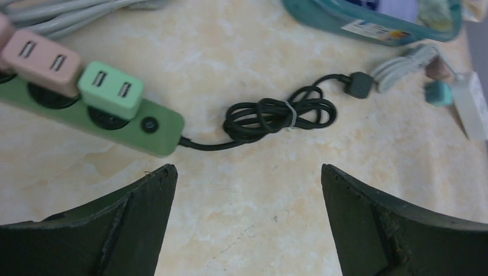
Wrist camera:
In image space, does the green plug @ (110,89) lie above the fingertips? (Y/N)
Y

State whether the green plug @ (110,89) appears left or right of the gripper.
Left

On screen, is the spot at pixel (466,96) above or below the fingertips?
Above

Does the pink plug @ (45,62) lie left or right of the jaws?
Left

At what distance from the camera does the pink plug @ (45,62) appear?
0.166 meters

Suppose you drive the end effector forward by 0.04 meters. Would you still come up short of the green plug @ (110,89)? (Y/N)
Y

